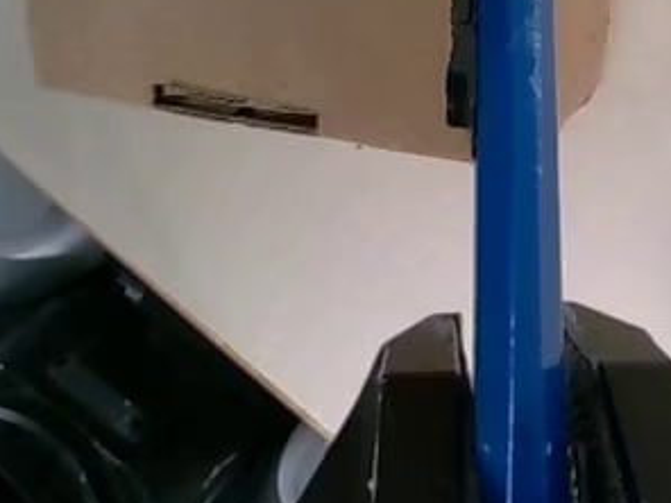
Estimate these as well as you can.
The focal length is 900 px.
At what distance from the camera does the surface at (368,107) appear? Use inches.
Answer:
Roughly 5.5 inches from the viewpoint.
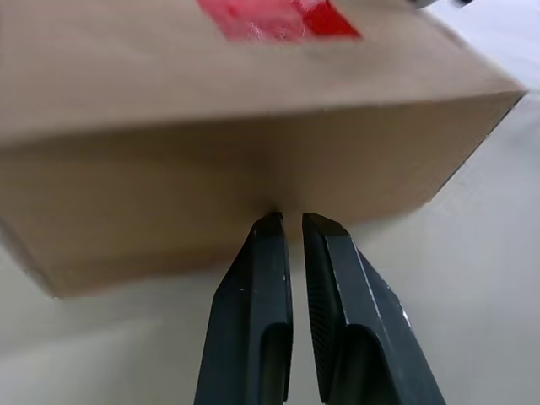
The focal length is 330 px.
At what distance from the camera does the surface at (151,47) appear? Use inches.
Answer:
Roughly 2.8 inches from the viewpoint.
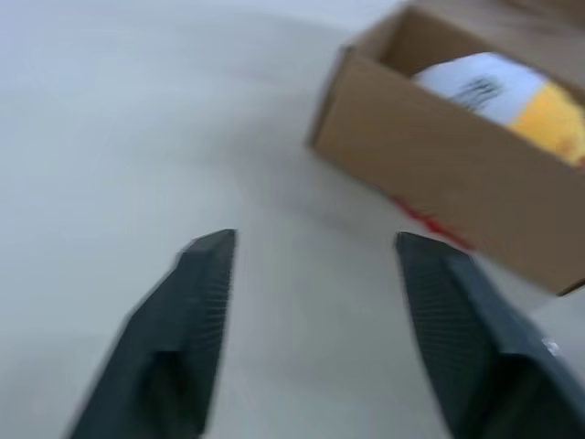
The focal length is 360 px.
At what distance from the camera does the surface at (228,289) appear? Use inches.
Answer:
Roughly 3.3 inches from the viewpoint.
